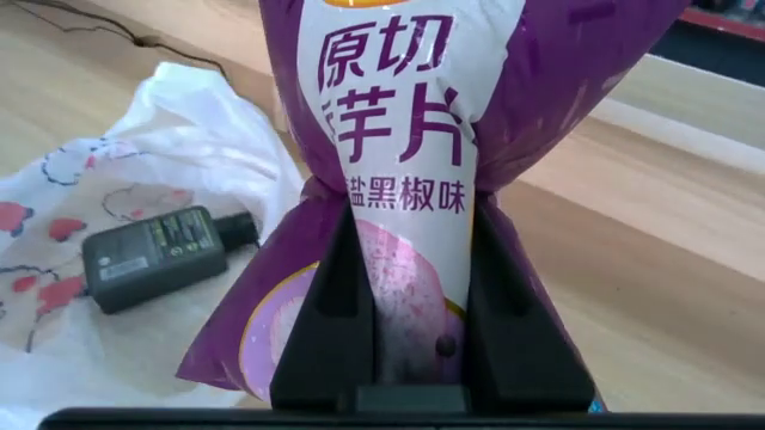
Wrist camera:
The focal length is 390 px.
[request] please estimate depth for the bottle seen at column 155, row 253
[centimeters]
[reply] About 31.4 centimeters
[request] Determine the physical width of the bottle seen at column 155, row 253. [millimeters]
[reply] About 65 millimeters
